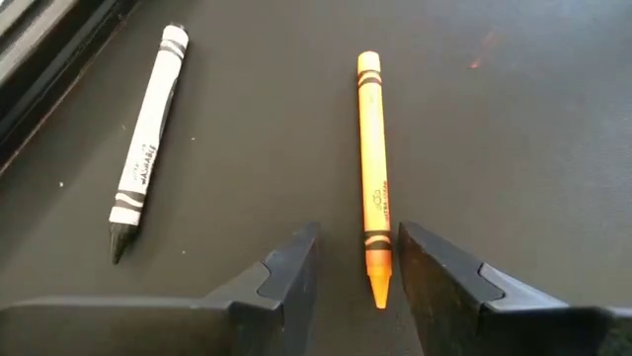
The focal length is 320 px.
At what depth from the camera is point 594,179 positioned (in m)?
0.119

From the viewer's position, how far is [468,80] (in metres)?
0.129

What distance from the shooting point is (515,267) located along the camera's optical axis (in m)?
0.109

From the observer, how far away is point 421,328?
0.276 ft

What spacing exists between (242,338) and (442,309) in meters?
0.047

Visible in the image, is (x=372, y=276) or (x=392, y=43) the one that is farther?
(x=392, y=43)

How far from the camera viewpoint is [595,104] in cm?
12.7

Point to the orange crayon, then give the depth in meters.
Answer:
[372, 178], 0.110 meters

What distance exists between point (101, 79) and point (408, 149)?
0.124 metres

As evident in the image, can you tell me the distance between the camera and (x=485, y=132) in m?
0.123

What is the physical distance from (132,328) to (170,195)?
85mm

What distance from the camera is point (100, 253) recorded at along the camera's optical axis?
0.108 m

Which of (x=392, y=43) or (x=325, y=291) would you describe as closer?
(x=325, y=291)

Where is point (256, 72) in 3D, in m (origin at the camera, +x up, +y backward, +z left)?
(0.043, -0.128, 0.025)

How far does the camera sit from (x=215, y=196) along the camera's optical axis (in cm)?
11.4

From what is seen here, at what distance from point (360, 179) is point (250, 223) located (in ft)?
0.140

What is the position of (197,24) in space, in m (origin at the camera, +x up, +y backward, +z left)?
(0.066, -0.133, 0.051)
